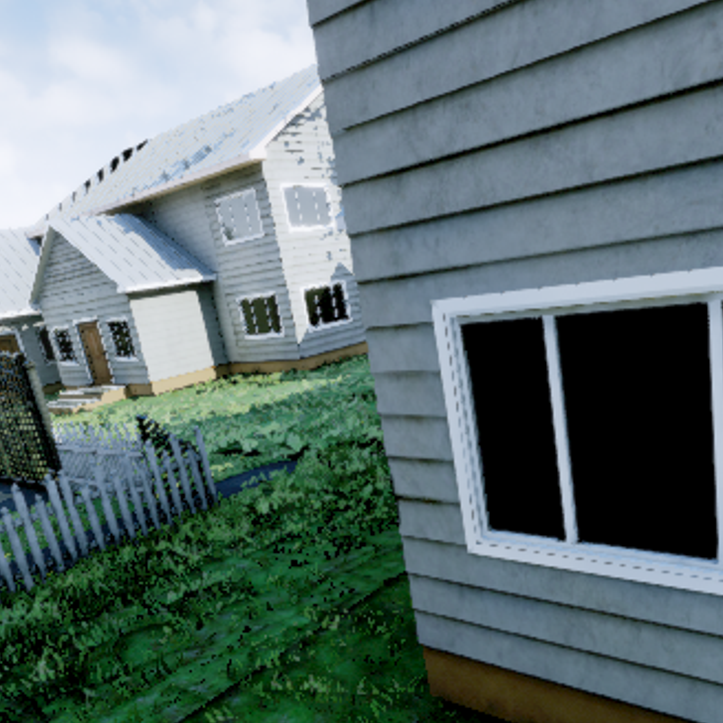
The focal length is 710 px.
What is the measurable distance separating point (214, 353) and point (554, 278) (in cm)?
2222

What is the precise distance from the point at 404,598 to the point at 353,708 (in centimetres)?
155

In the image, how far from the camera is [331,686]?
186 inches

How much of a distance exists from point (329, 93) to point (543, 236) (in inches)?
56.0

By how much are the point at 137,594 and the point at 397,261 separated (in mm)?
5131

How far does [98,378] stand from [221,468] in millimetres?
14530

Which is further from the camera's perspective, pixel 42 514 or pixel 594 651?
pixel 42 514

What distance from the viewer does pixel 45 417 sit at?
1266cm

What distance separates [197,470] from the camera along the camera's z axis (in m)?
9.74

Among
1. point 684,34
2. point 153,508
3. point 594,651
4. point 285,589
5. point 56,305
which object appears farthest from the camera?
point 56,305

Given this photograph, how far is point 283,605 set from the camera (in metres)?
6.17

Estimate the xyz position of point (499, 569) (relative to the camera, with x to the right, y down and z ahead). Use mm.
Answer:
(761, 1155, 3702)

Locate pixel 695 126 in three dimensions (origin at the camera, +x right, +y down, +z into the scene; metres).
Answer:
(1.24, -0.84, 2.68)

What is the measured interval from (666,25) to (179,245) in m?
23.8

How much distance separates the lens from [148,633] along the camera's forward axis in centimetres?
616

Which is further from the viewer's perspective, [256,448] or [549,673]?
[256,448]

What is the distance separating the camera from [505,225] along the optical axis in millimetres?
3297

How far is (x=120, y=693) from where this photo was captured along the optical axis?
5092 millimetres

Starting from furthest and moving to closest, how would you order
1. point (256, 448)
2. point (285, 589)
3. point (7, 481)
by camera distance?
point (7, 481)
point (256, 448)
point (285, 589)

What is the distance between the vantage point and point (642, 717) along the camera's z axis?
328 cm

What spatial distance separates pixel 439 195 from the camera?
3.51m

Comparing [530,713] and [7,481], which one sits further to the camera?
[7,481]

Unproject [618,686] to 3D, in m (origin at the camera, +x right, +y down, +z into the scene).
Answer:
(1.32, 1.67, 3.32)
